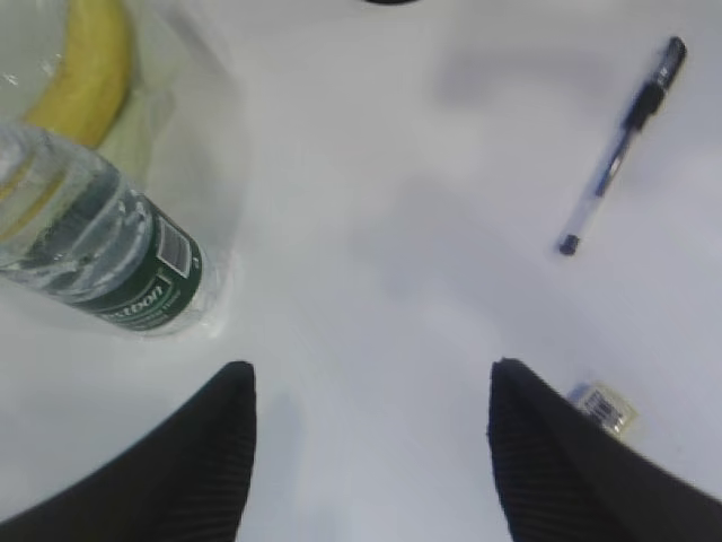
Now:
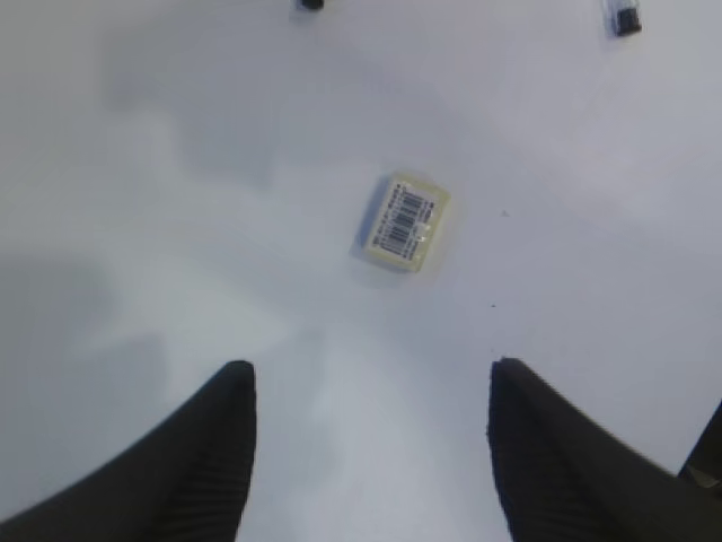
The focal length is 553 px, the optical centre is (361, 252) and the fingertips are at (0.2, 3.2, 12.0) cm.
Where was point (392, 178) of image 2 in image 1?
[592, 385]
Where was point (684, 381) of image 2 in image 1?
out of view
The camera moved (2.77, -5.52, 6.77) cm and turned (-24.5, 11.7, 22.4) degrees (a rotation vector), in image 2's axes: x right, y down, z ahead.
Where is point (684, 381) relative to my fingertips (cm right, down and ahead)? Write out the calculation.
Match in image 1: out of view, so can't triangulate
Estimated depth ~ 21.9 cm
Right of the camera ~ 12.6 cm
Down from the camera ~ 5.0 cm
Offset = (right, down, depth) - fingertips = (12.6, 5.0, 21.9) - (0.2, 3.2, 12.0) = (12.4, 1.8, 9.9) cm
Between the fingers? no
